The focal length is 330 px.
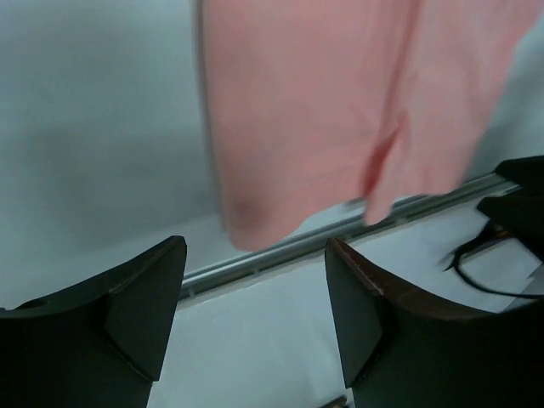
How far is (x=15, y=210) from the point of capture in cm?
15.0

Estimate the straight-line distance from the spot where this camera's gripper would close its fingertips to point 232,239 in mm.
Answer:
74

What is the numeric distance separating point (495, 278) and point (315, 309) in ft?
1.406

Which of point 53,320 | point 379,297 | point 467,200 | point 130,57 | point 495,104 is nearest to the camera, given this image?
point 53,320

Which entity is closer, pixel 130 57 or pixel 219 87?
pixel 130 57

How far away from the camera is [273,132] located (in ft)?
0.601

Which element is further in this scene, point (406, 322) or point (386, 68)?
point (386, 68)

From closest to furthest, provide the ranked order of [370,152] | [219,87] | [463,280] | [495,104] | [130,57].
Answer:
[130,57] → [219,87] → [370,152] → [495,104] → [463,280]

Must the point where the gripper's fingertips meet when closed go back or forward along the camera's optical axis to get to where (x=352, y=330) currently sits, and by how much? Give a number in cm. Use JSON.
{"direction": "back", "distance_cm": 4.6}

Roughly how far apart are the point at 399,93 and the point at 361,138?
34 millimetres

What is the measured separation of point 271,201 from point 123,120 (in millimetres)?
102

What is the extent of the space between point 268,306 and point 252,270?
0.056 meters

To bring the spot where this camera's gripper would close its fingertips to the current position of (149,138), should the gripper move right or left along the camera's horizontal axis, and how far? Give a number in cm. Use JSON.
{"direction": "left", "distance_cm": 4.9}

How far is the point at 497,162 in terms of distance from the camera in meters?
0.319

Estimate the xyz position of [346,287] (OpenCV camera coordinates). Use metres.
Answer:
(0.027, 0.027, 0.111)

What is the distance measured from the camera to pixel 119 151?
15.3 centimetres

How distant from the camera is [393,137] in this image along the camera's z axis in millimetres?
216

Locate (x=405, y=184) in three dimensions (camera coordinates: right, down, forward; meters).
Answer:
(0.104, -0.017, 0.246)

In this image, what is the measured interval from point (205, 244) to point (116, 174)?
7.7 centimetres

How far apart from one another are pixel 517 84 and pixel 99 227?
12.12 inches

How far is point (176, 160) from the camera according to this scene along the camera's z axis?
16.9 centimetres

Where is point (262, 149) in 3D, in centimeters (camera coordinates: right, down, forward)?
(-0.2, -3.3, 18.7)

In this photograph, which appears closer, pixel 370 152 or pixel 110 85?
pixel 110 85

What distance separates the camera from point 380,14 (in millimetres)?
165

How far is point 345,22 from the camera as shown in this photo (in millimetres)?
160

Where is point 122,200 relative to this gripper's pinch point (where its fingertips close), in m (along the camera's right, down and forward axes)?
(-0.068, -0.020, 0.021)

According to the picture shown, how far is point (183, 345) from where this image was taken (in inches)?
10.94
